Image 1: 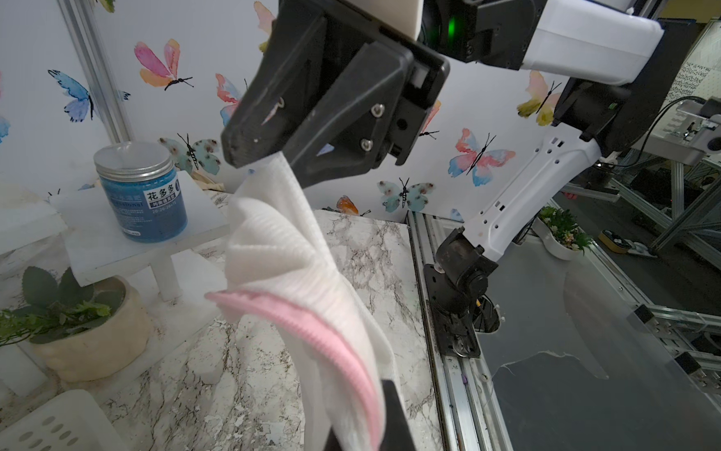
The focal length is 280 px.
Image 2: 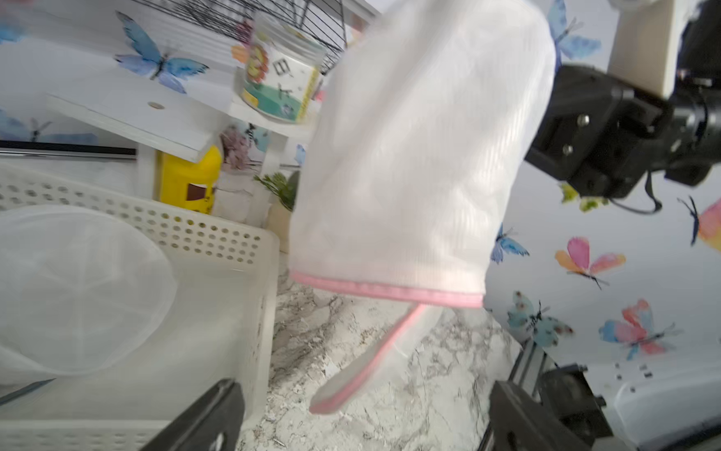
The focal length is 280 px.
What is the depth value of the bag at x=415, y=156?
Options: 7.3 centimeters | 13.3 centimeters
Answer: 13.3 centimeters
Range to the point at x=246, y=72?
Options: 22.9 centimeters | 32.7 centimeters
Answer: 32.7 centimeters
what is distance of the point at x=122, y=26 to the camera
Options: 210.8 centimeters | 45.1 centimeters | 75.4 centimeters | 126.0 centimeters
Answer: 45.1 centimeters
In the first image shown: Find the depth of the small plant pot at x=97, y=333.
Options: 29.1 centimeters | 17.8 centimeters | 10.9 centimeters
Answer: 29.1 centimeters
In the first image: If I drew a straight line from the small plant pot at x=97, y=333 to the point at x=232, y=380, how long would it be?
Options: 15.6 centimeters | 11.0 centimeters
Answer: 15.6 centimeters
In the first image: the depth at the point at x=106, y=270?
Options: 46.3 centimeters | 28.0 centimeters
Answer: 28.0 centimeters
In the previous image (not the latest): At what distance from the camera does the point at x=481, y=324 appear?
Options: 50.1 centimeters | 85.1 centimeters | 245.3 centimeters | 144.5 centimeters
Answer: 50.1 centimeters
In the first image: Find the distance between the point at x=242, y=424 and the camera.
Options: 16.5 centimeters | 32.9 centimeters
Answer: 32.9 centimeters
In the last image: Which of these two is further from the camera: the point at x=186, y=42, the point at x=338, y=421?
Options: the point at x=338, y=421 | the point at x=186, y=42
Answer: the point at x=186, y=42
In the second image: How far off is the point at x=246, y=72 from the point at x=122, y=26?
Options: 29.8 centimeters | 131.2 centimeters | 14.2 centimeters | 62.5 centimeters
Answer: 29.8 centimeters
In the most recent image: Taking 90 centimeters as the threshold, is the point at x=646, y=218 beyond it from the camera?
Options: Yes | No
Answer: No
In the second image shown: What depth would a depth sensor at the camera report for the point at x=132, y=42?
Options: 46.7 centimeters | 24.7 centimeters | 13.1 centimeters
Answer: 46.7 centimeters
